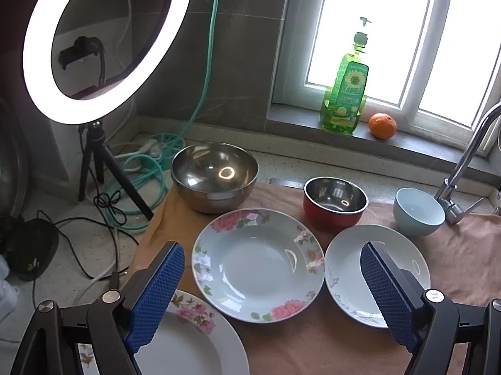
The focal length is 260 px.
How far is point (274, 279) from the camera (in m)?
0.332
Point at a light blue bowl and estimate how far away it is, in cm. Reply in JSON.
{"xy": [419, 211], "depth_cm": 44.6}
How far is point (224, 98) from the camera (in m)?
0.577
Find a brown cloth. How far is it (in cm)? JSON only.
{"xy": [319, 363], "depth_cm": 24.4}
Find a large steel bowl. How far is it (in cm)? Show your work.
Pixel: (214, 177)
Edge pixels: (172, 178), (256, 178)
Size in pixels = 256 - 172 = 84 px
Actual size ≈ 13.5 cm
Depth = focal length * actual size / size in pixels = 260 * 13.5 / 84 = 41.8 cm
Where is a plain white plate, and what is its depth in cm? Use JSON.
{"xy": [350, 264], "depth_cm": 36.7}
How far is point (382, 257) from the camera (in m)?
0.095
